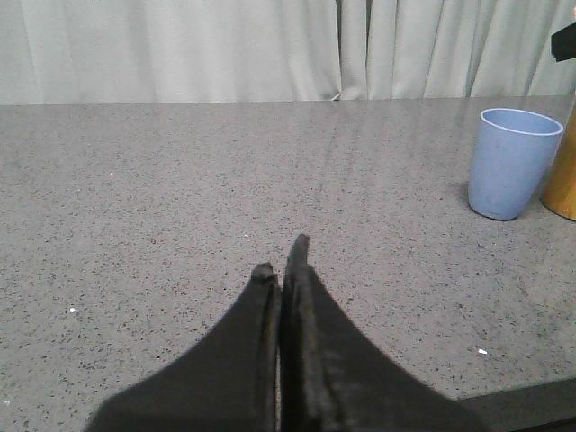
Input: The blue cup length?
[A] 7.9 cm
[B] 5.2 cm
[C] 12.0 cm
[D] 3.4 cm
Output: [C]
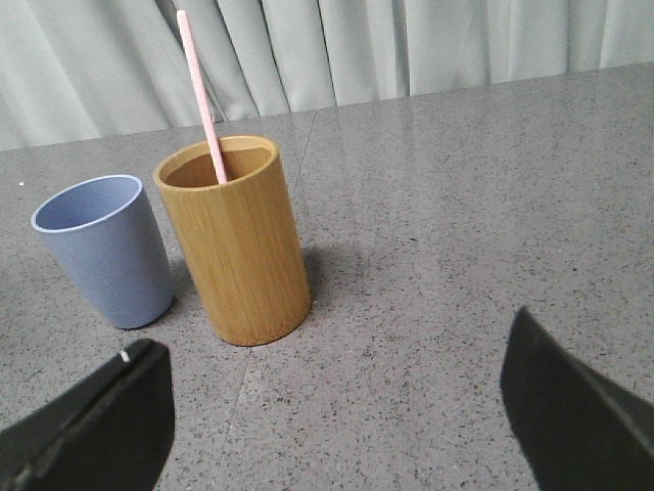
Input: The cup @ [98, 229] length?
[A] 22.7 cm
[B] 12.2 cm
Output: [B]
